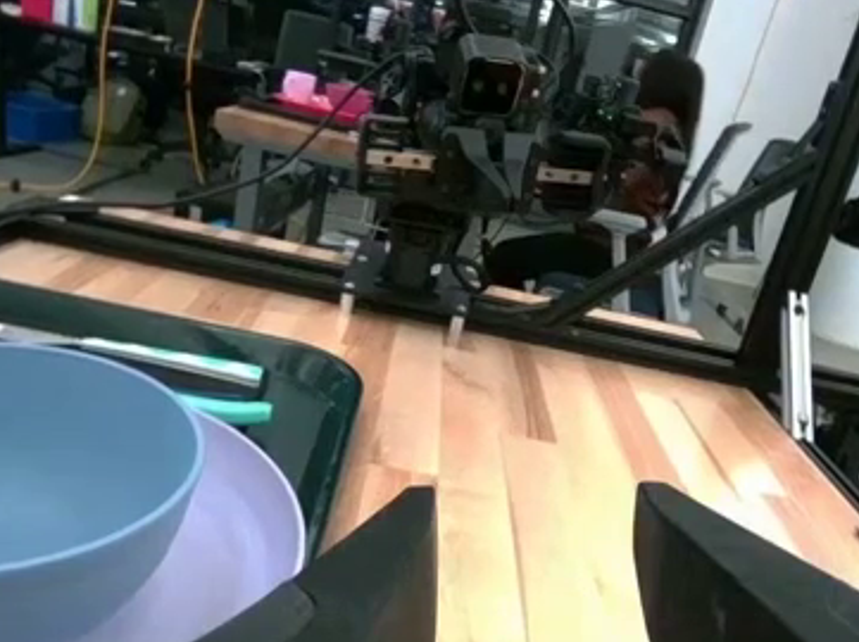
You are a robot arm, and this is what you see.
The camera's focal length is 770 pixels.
- How much reach is still needed along the approach axis to get level with the plate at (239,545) in m? Digits only.
= 0.199
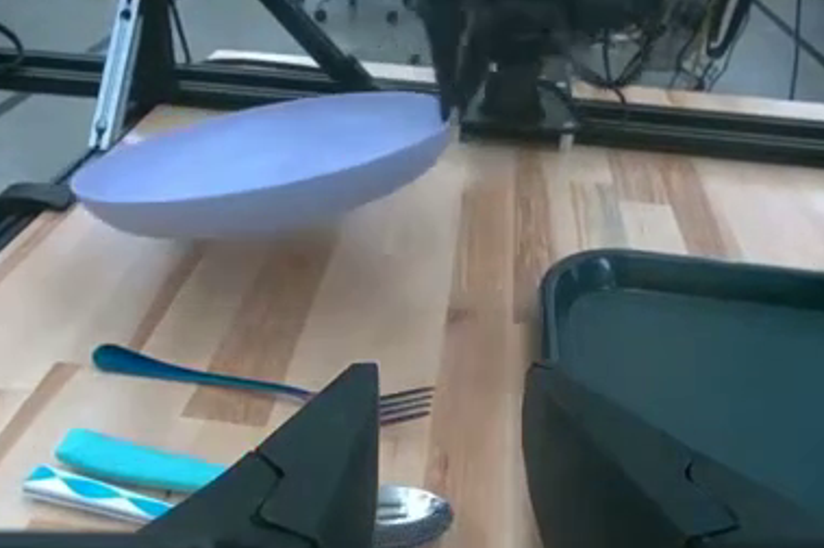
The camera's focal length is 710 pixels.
- How much reach is still needed along the approach axis to get level with the tray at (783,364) in m? Digits only.
= 0.287
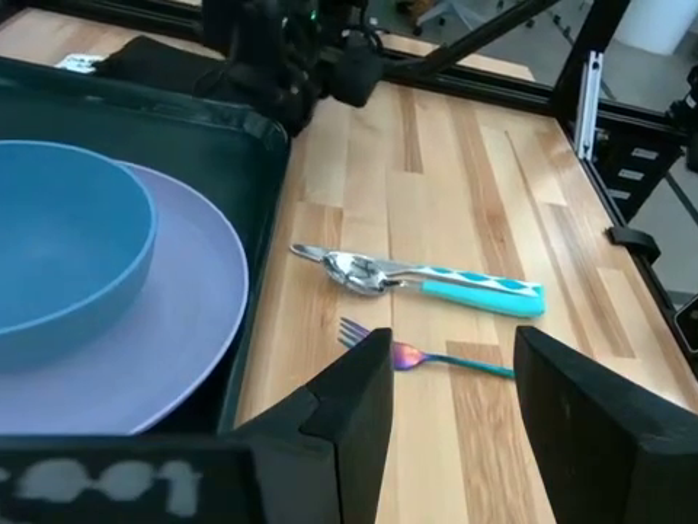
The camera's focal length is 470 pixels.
- How much reach is still needed along the approach axis to get level with the plate at (108,390) in m? Digits only.
= 0.136
